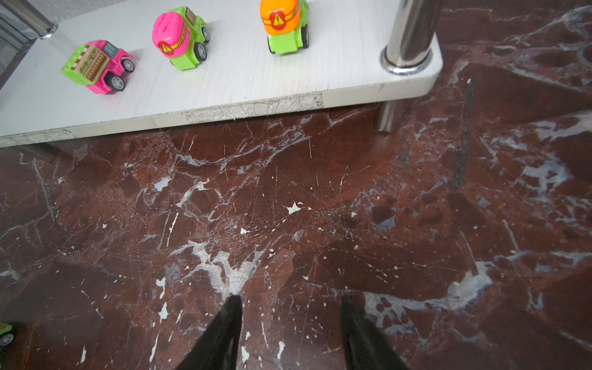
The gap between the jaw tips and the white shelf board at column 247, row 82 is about 15.0cm.
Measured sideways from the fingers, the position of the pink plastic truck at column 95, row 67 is 17.0cm to the left.
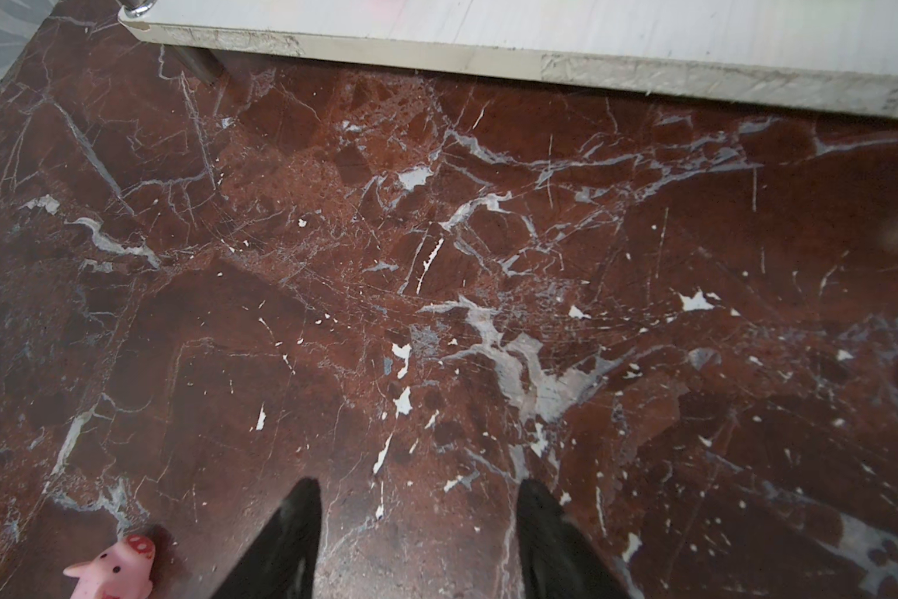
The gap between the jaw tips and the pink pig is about 19.3cm.
